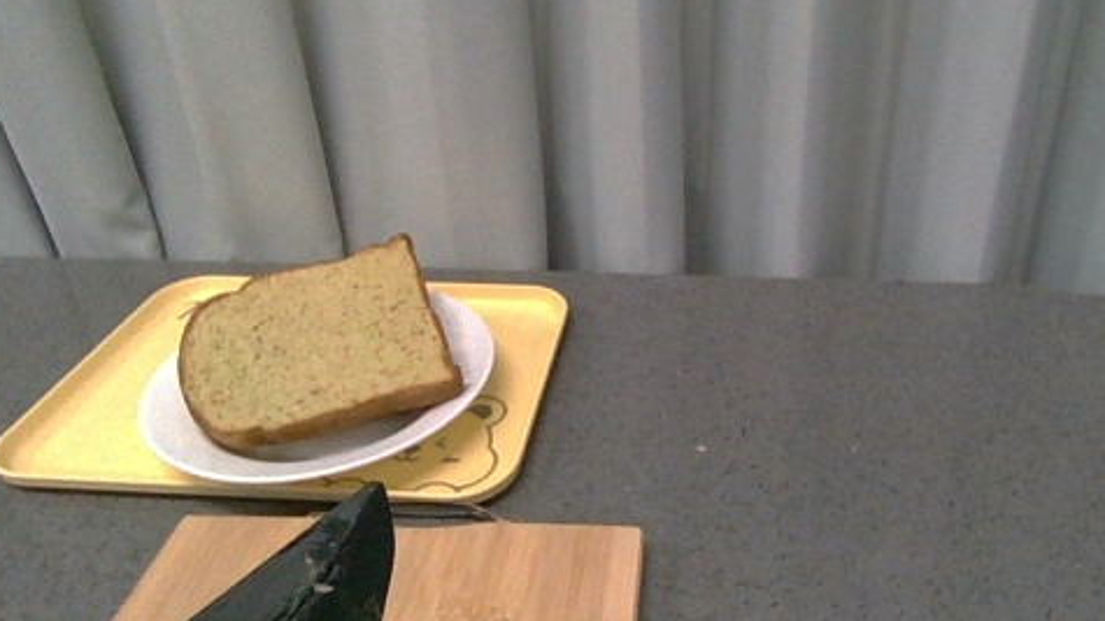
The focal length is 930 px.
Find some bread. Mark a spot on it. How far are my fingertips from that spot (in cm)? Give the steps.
Where the fingertips would meet: at (751, 508), depth ≈ 10.0 cm
Bread: at (322, 347), depth ≈ 53.1 cm
Forward = object depth - fingertip depth = 53.1 - 10.0 = 43.1 cm
Right of the fingertips ≈ -21.3 cm
Down from the fingertips ≈ 0.5 cm
Straight-line distance = √(forward² + right² + down²) = √(43.1² + (-21.3)² + 0.5²) = 48.1 cm
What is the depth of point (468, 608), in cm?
42.4
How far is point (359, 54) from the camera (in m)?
0.655
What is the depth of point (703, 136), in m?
0.709
